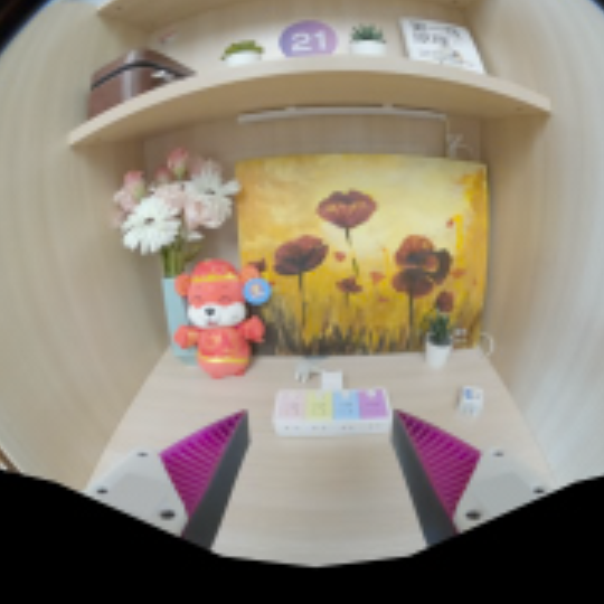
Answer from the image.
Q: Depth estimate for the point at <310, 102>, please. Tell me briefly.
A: Maybe 425 mm.
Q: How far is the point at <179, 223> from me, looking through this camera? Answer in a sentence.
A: It's 478 mm away.
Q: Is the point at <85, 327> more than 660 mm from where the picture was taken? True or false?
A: False
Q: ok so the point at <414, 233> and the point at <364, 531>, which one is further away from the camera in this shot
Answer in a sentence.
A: The point at <414, 233>, it's more distant.
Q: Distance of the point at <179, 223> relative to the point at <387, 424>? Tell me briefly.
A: 482 mm
